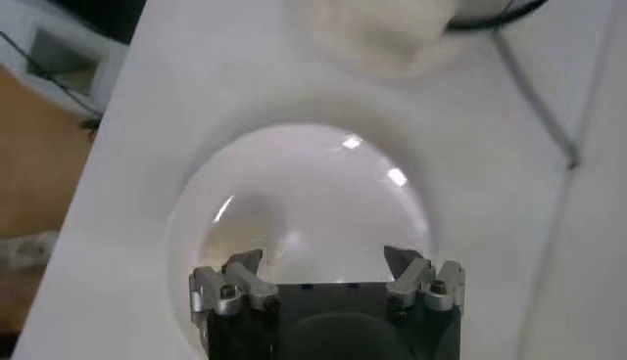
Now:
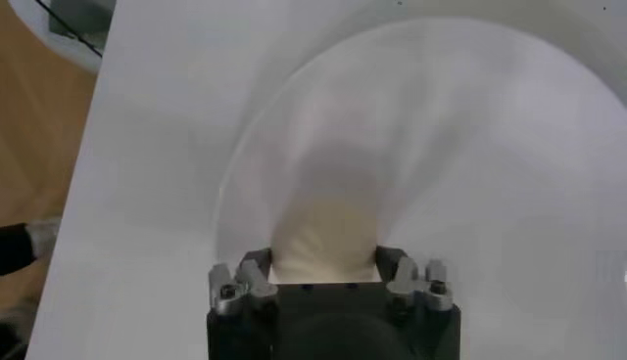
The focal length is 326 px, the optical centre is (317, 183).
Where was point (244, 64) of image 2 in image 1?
[212, 121]
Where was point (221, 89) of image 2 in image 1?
[196, 137]
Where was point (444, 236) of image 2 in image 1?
[347, 243]
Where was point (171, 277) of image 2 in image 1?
[152, 270]
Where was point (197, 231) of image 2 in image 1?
[173, 237]
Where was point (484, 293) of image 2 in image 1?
hidden
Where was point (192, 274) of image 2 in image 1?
[168, 268]
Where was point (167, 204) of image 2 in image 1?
[152, 217]
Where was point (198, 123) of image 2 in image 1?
[178, 160]
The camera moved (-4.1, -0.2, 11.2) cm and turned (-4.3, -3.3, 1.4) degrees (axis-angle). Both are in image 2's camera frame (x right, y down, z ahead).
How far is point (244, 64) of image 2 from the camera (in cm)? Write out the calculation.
Match in image 1: (212, 121)
Lens distortion: small
With the camera's turn undone = (212, 121) rotated by (4.3, 3.3, -1.4) degrees = (229, 99)
Parallax in y = 99 − 64 = 35 px
Pixels from centre = 99 − 183 = -84 px
Depth = (focal length × move down − pixels from centre × move ahead) ÷ parallax = (326 × (-0.2) − (-84) × 11.2) ÷ 35 = (-65.2 − (-940.8)) ÷ 35 = 875.6 ÷ 35 = 25.0 cm
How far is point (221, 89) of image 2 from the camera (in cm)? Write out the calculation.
Match in image 1: (196, 137)
Lens distortion: small
With the camera's turn undone = (196, 137) rotated by (4.3, 3.3, -1.4) degrees = (214, 116)
Parallax in y = 116 − 89 = 27 px
Pixels from centre = 116 − 183 = -67 px
Depth = (focal length × move down − pixels from centre × move ahead) ÷ parallax = (326 × (-0.2) − (-67) × 11.2) ÷ 27 = (-65.2 − (-750.4)) ÷ 27 = 685.2 ÷ 27 = 25.4 cm
